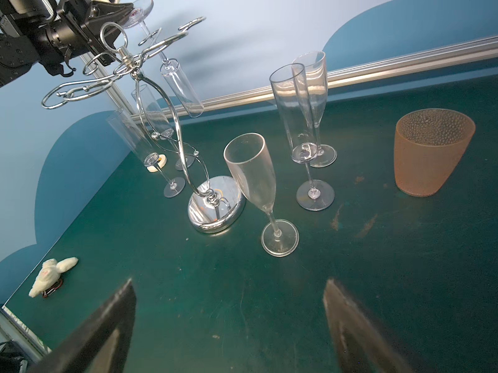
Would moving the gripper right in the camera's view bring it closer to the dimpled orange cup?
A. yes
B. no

A

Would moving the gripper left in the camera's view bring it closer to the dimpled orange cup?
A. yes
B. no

B

